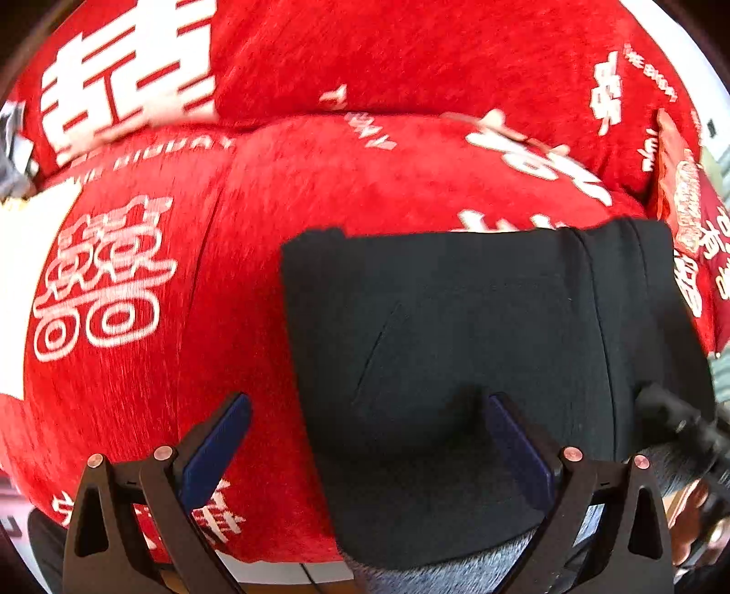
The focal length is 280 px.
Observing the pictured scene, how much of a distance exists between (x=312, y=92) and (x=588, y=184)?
556 mm

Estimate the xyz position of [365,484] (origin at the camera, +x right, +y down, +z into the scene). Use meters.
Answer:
(-0.001, 0.080, 0.113)

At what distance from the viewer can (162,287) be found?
194mm

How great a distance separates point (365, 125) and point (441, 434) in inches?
15.22

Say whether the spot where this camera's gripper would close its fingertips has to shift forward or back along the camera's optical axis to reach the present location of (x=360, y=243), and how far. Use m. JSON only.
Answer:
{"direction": "forward", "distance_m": 0.023}

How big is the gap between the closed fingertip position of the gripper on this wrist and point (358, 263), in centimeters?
6.2

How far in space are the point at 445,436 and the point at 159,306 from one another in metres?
0.225

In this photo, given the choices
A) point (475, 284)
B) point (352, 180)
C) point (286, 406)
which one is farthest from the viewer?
point (352, 180)

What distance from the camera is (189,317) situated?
19.0 centimetres

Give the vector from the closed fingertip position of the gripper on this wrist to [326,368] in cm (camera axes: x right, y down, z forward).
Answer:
(-1.9, -0.7, 0.1)

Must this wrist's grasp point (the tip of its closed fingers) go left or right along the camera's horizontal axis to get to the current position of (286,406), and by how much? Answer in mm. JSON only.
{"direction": "left", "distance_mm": 50}

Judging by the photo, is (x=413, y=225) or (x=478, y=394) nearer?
(x=478, y=394)

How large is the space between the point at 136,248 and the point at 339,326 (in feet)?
0.738

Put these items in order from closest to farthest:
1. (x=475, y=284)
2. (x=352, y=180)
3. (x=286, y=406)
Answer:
(x=475, y=284) → (x=286, y=406) → (x=352, y=180)

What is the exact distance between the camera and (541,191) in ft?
1.056

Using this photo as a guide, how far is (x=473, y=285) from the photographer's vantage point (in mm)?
142

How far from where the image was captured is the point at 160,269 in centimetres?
20.0

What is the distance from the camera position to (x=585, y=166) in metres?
0.437

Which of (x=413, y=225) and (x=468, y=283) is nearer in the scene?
(x=468, y=283)

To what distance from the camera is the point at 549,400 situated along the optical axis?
0.121 metres

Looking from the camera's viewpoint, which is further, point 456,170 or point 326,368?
point 456,170

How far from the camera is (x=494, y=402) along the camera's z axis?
10.4cm

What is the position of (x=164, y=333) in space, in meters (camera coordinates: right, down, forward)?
(-0.158, 0.018, 0.179)

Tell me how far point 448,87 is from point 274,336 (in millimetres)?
417

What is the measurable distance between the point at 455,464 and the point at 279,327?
138mm

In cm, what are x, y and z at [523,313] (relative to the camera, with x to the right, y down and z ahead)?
(8.5, 0.1, 13.7)

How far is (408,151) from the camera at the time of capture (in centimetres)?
30.6
